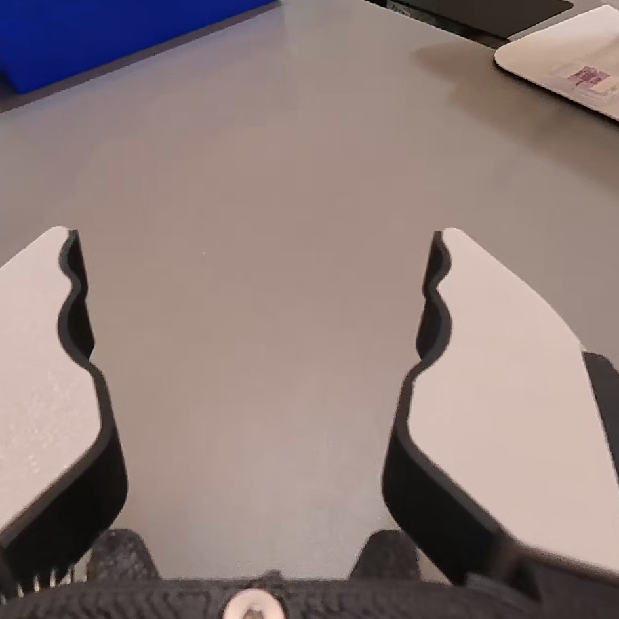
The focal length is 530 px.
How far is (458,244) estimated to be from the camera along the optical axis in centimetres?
11.9

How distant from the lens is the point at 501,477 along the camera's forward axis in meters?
0.073

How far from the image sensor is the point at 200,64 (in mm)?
405

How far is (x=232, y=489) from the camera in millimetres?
196

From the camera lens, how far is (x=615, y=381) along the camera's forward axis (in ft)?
0.291

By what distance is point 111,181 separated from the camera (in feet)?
1.016

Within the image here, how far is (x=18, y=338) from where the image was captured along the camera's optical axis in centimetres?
8.5

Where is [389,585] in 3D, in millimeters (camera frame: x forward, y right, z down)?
(57, 7, 27)

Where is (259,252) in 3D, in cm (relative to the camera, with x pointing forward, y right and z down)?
(27.0, -2.8, -3.1)

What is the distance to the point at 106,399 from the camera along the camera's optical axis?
77mm

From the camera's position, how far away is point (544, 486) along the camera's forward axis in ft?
0.239
